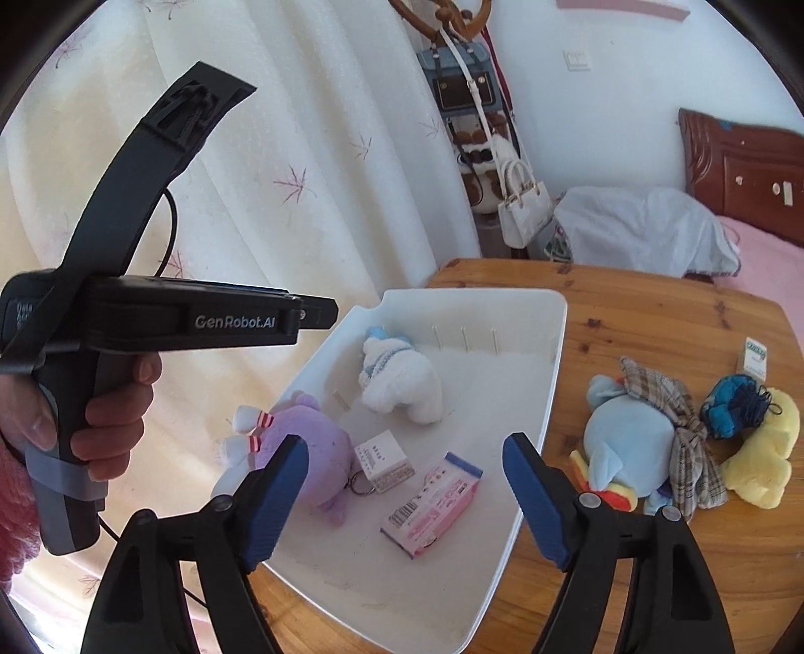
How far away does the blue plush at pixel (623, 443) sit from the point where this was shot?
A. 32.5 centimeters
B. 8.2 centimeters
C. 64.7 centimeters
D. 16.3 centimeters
D. 16.3 centimeters
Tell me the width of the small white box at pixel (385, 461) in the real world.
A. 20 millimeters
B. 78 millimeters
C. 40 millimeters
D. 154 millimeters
C. 40 millimeters
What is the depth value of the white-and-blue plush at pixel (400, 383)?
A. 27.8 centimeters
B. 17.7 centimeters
A. 27.8 centimeters
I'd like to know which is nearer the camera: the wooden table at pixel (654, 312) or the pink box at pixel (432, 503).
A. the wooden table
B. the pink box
B. the pink box
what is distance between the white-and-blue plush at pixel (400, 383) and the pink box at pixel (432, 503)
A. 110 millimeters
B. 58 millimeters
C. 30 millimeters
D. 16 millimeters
A. 110 millimeters
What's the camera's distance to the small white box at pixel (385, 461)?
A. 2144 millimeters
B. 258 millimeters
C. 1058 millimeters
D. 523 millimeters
B. 258 millimeters
